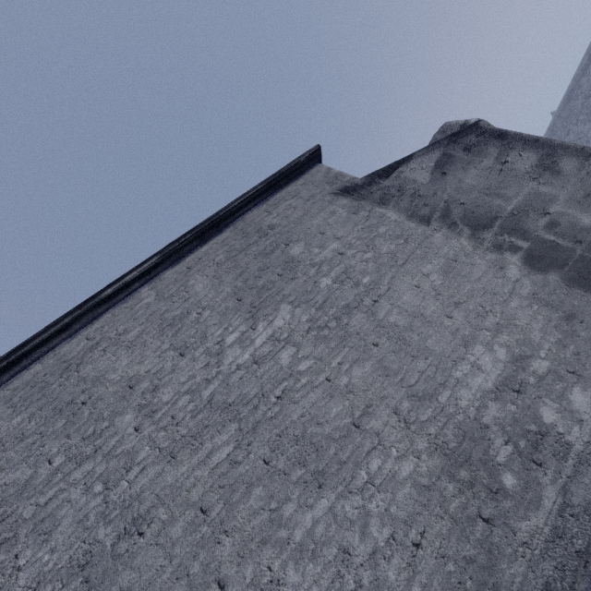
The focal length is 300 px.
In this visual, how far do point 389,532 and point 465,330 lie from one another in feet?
6.78

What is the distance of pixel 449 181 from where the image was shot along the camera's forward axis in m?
4.09

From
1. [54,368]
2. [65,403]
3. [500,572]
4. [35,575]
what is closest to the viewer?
[500,572]

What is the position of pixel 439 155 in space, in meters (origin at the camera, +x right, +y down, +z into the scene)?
(2.01, -1.96, 4.14)

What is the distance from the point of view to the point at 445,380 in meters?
2.94

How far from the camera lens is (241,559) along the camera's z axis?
236cm

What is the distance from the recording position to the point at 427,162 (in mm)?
4230

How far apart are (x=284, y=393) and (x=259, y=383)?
316 mm

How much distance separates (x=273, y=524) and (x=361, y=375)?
1521 mm

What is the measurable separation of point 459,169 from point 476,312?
2034mm

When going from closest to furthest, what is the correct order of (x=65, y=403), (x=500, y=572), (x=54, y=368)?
(x=500, y=572) → (x=65, y=403) → (x=54, y=368)

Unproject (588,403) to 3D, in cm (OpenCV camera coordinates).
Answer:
(262, 96, 264)

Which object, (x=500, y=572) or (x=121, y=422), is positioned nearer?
(x=500, y=572)

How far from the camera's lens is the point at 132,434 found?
310 cm

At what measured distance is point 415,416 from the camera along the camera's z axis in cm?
279

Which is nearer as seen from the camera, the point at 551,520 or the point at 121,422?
the point at 551,520

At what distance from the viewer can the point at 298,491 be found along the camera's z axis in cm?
258

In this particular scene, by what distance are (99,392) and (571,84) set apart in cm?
3769

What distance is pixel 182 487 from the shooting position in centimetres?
274

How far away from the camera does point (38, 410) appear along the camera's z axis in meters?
3.45

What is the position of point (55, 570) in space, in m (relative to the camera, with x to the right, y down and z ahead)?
(-2.03, 2.33, 2.51)

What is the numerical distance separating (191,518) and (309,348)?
1892 millimetres
